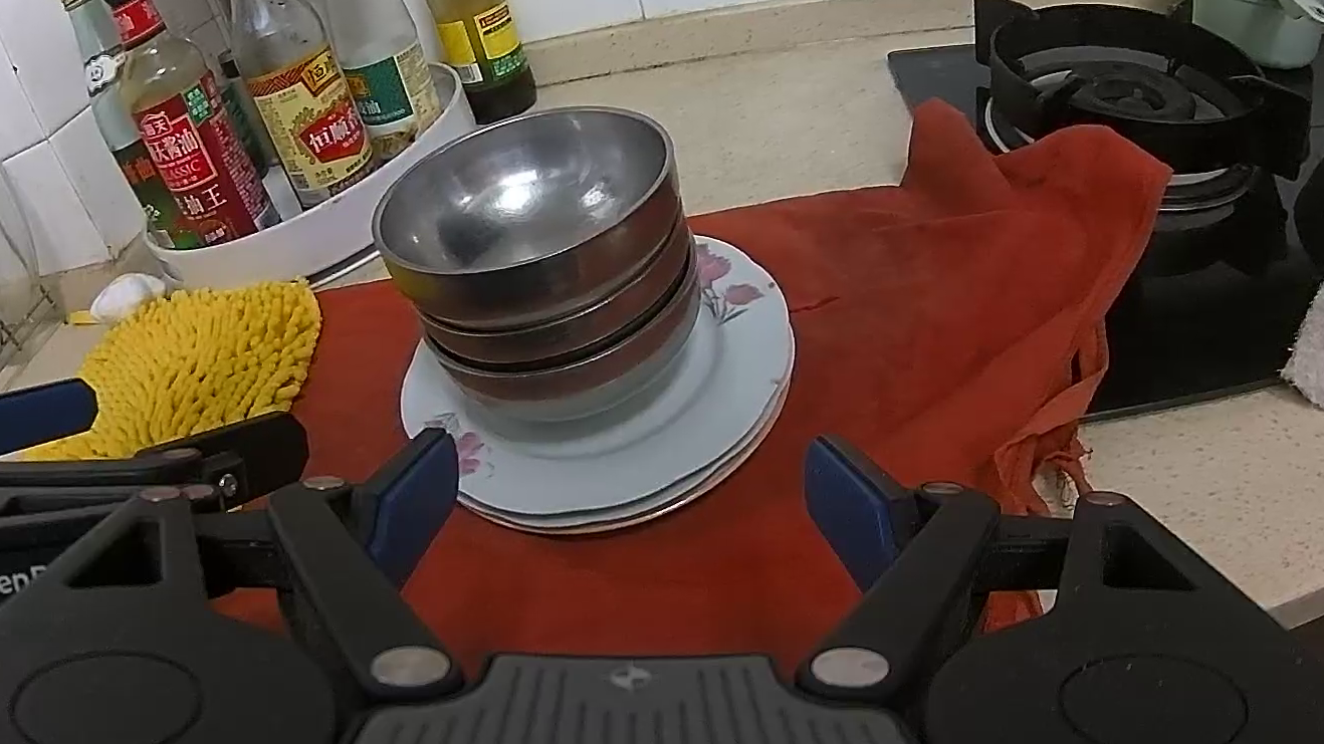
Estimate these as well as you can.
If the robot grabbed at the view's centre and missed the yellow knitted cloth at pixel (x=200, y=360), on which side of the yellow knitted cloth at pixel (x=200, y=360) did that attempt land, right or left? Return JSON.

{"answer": "right"}

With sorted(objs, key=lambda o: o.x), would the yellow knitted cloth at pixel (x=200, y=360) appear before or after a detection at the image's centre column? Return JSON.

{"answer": "before"}

